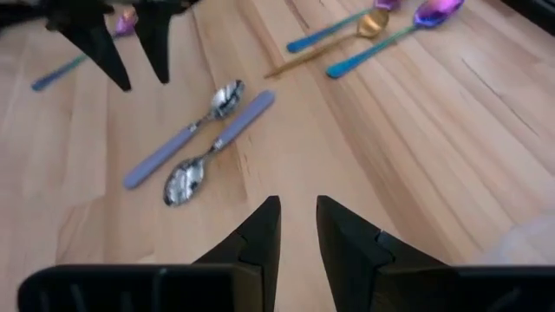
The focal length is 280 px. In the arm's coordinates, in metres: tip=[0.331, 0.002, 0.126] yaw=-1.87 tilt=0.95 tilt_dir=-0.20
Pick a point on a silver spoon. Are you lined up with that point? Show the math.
Silver spoon: at (184, 181)
Going straight down, the gripper lands at: (312, 276)
Error right in the image ≈ -0.118 m
Error up in the image ≈ 0.088 m
Image right, in the arm's axes = (cos(yaw), sin(yaw)) = (cos(-1.87), sin(-1.87)) = (-0.295, -0.956)
Image up, in the arm's axes = (-sin(yaw), cos(yaw)) = (0.956, -0.295)
Move = error right * image right + error up * image up = -0.118 * (-0.295, -0.956) + 0.088 * (0.956, -0.295) = (0.119, 0.087) m
Goal = tip + move = (0.331, 0.002) + (0.119, 0.087) = (0.450, 0.089) m
Length of the move = sqrt(0.119^2 + 0.087^2) = 0.147 m
Lined up (within 0.02 m)? 0.147 >= 0.02, so no
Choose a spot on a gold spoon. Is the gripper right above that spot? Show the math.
Gold spoon: at (373, 22)
Going straight down, the gripper lands at: (312, 276)
Error right in the image ≈ 0.100 m
Error up in the image ≈ 0.294 m
Image right, in the arm's axes = (cos(yaw), sin(yaw)) = (cos(-1.87), sin(-1.87)) = (-0.295, -0.956)
Image up, in the arm's axes = (-sin(yaw), cos(yaw)) = (0.956, -0.295)
Move = error right * image right + error up * image up = 0.100 * (-0.295, -0.956) + 0.294 * (0.956, -0.295) = (0.252, -0.182) m
Goal = tip + move = (0.331, 0.002) + (0.252, -0.182) = (0.583, -0.180) m
Length of the move = sqrt(0.252^2 + (-0.182)^2) = 0.311 m
Lined up (within 0.02 m)? 0.311 >= 0.02, so no
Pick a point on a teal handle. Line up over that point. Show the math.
Teal handle: at (338, 69)
Going straight down, the gripper lands at: (312, 276)
Error right in the image ≈ 0.048 m
Error up in the image ≈ 0.228 m
Image right, in the arm's axes = (cos(yaw), sin(yaw)) = (cos(-1.87), sin(-1.87)) = (-0.295, -0.956)
Image up, in the arm's axes = (-sin(yaw), cos(yaw)) = (0.956, -0.295)
Move = error right * image right + error up * image up = 0.048 * (-0.295, -0.956) + 0.228 * (0.956, -0.295) = (0.204, -0.113) m
Goal = tip + move = (0.331, 0.002) + (0.204, -0.113) = (0.535, -0.111) m
Length of the move = sqrt(0.204^2 + (-0.113)^2) = 0.233 m
Already lined up (within 0.02 m)? 0.233 >= 0.02, so no
